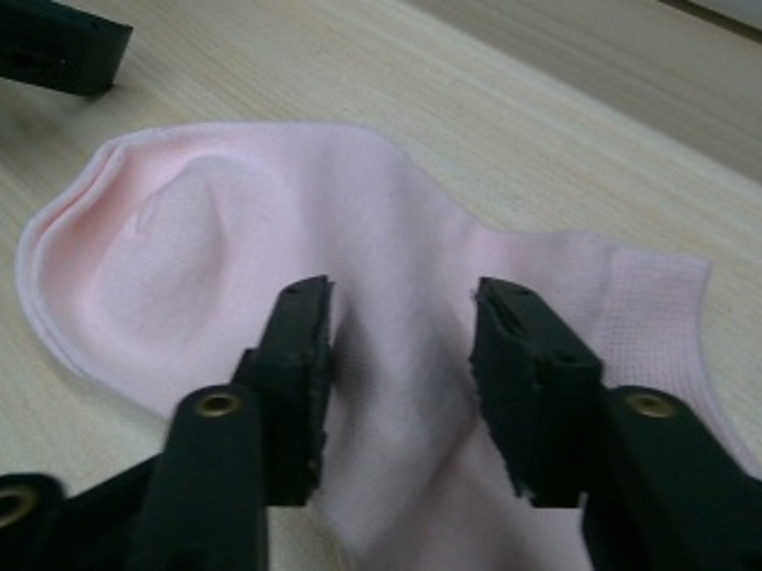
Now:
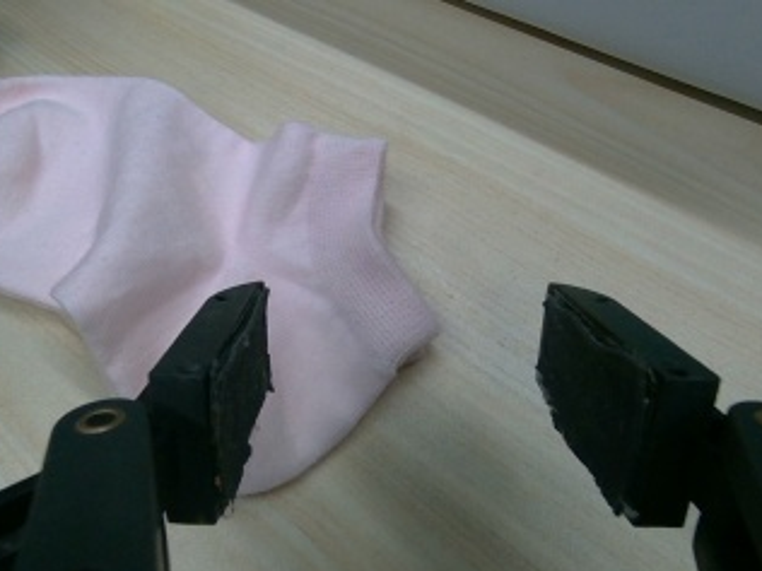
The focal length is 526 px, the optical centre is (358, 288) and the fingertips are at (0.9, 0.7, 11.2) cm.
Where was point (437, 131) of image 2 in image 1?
[732, 222]
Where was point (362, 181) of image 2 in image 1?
[679, 322]
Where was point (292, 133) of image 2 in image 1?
[584, 249]
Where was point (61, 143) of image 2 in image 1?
[246, 219]
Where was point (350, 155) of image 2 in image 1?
[663, 283]
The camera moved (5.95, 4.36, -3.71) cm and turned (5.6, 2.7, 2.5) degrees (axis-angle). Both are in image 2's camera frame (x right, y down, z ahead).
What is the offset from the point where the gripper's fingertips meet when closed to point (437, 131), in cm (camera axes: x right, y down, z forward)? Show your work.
Same point in image 1: (732, 222)
Lens distortion: small
Corrected for the turn = (732, 222) rotated by (-5.6, -2.7, -2.5) degrees = (691, 260)
Disparity in x = 691 - 437 = 254 px
Pixels from centre = 691 - 358 = 333 px
Depth = (focal length × move right - pixels from centre × move ahead) / disparity = (526 × 5.95 - 333 × (-3.71)) / 254 = (3129.7 - (-1235.43)) / 254 = 4365.13 / 254 = 17.2 cm
Right of the camera = (x - centre x) × depth / focal length = (437 - 358) × 17.2 / 526 = 2.6 cm
Down from the camera = (y - centre y) × depth / focal length = (131 - 288) × 17.2 / 526 = -5.1 cm
From the fingertips = (right, down, depth) - fingertips = (2.6, -5.1, 17.2) - (0.9, 0.7, 11.2) = (1.7, -5.8, 6.0) cm
Between the fingers? no
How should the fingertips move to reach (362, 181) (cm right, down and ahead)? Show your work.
Same point in image 1: (679, 322)
Lens distortion: small
Corrected for the turn = (679, 322) rotated by (-5.6, -2.7, -2.5) degrees = (651, 359)
Disparity in x = 651 - 362 = 289 px
Pixels from centre = 651 - 358 = 293 px
Depth = (focal length × move right - pixels from centre × move ahead) / disparity = (526 × 5.95 - 293 × (-3.71)) / 289 = (3129.7 - (-1087.03)) / 289 = 4216.73 / 289 = 14.6 cm
Right of the camera = (x - centre x) × depth / focal length = (362 - 358) × 14.6 / 526 = 0.1 cm
Down from the camera = (y - centre y) × depth / focal length = (181 - 288) × 14.6 / 526 = -3.0 cm
From the fingertips = (right, down, depth) - fingertips = (0.1, -3.0, 14.6) - (0.9, 0.7, 11.2) = (-0.8, -3.7, 3.4) cm
Between the fingers? no
